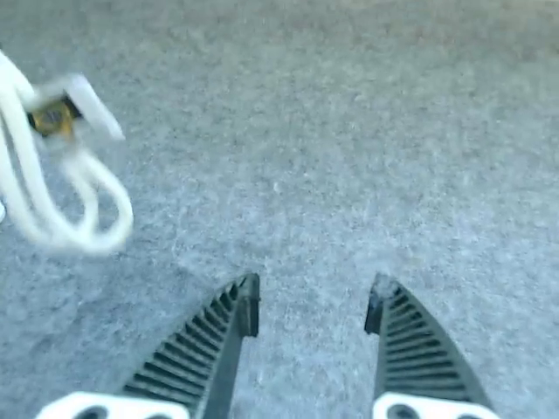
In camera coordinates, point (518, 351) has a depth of 20.8 centimetres.
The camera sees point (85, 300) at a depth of 21.7 centimetres.
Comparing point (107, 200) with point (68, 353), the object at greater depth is point (107, 200).
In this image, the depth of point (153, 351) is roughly 9.1 centimetres.
